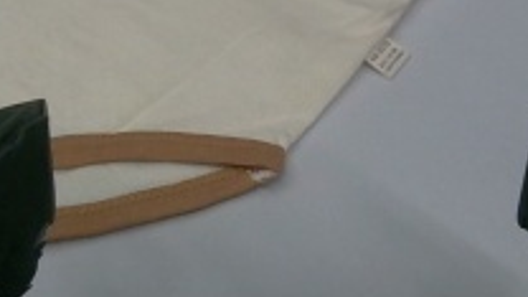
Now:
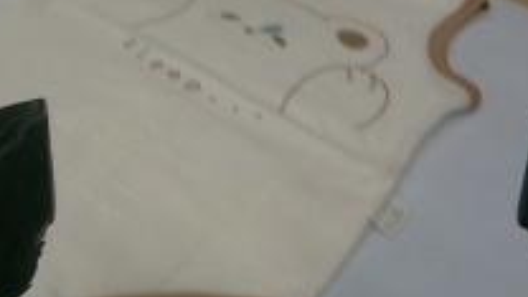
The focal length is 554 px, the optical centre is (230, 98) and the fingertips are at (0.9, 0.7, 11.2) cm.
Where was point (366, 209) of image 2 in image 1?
[360, 49]
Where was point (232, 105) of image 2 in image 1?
out of view
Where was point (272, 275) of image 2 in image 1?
[249, 113]
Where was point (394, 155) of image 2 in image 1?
out of view
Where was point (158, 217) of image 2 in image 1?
[119, 60]
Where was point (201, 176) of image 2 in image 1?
[171, 21]
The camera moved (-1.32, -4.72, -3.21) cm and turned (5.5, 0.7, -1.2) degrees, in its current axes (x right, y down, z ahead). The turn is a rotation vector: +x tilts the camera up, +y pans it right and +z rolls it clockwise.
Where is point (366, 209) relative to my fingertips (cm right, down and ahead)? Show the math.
Match in image 1: (360, 49)
Lens distortion: small
Corrected for the turn = (360, 49) rotated by (-5.5, -0.7, 1.2) degrees = (353, 105)
Disparity in y = 105 - 209 = -104 px
Pixels from centre = 105 - 98 = 7 px
Depth = (focal length * move down - pixels from centre * move ahead) / disparity = (554 * (-4.72) - 7 * (-3.21)) / (-104) = (-2614.88 - (-22.47)) / (-104) = -2592.41 / (-104) = 24.9 cm
Right of the camera = (x - centre x) * depth / focal length = (366 - 230) * 24.9 / 554 = 6.1 cm
Down from the camera = (y - centre y) * depth / focal length = (209 - 98) * 24.9 / 554 = 5.0 cm
From the fingertips = (right, down, depth) - fingertips = (6.1, 5.0, 24.9) - (0.9, 0.7, 11.2) = (5.2, 4.3, 13.7) cm
If I closed now, would that point be between the fingertips? no
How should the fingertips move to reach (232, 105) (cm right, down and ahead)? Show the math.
Match in image 1: out of view, so can't triangulate
Estimated depth ≈ 30.5 cm
Right of the camera = (x - centre x) * depth / focal length = (232 - 230) * 30.5 / 554 = 0.1 cm
Down from the camera = (y - centre y) * depth / focal length = (105 - 98) * 30.5 / 554 = 0.4 cm
From the fingertips = (right, down, depth) - fingertips = (0.1, 0.4, 30.5) - (0.9, 0.7, 11.2) = (-0.8, -0.3, 19.3) cm
If I closed now, would that point be between the fingertips? no
